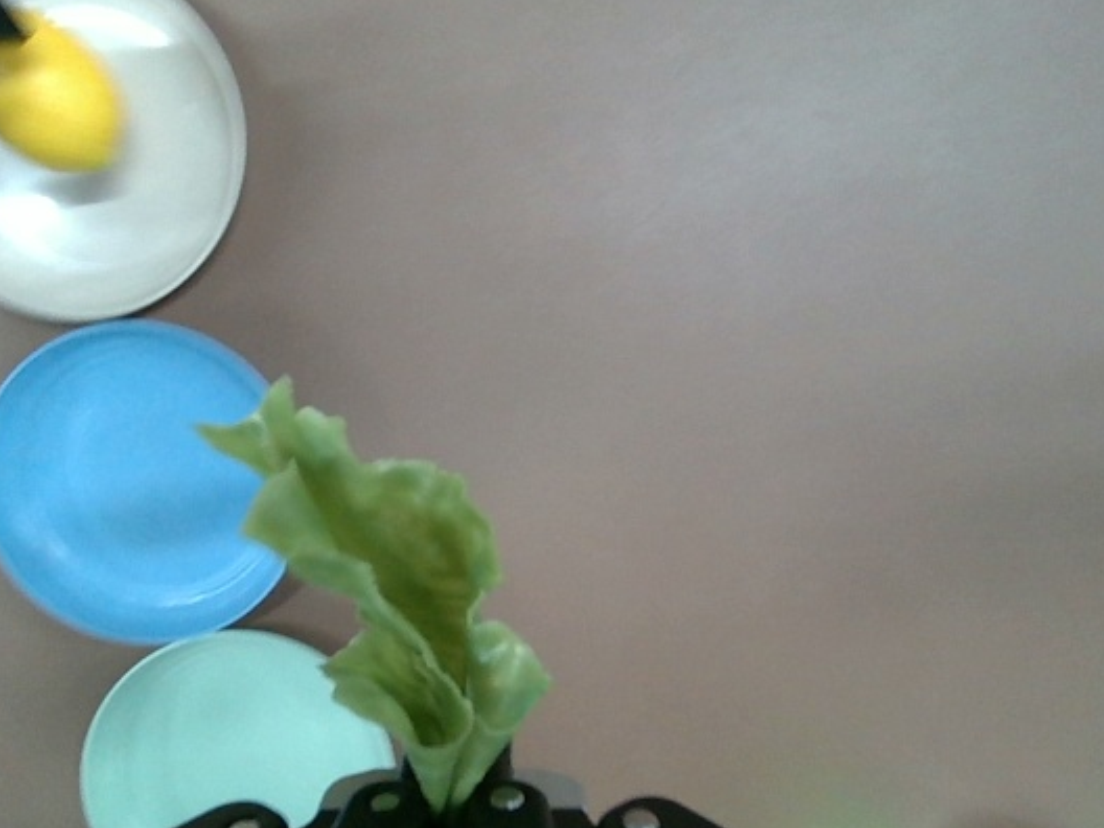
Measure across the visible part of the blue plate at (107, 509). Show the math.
Real size ≈ 19.4 cm
Edge pixels: (109, 323), (139, 642)
Apparent size = √((139 − 109)² + (642 − 323)²) = 320 px
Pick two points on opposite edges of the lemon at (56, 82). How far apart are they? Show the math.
Real size ≈ 6.4 cm
Edge pixels: (2, 137), (89, 50)
Apparent size = √((89 − 2)² + (137 − 50)²) = 123 px
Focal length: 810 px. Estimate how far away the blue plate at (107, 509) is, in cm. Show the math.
Distance = focal length × real size / apparent size = 810 × 19.4 / 320 = 49.1 cm
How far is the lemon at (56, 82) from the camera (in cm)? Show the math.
Distance = focal length × real size / apparent size = 810 × 6.4 / 123 = 42.1 cm
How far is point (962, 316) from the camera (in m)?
0.49
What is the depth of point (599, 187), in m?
0.47
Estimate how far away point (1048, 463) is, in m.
0.51
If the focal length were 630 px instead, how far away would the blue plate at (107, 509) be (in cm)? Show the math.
Distance = focal length × real size / apparent size = 630 × 19.4 / 320 = 38.2 cm
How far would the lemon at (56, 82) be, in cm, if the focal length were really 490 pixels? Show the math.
Distance = focal length × real size / apparent size = 490 × 6.4 / 123 = 25.5 cm
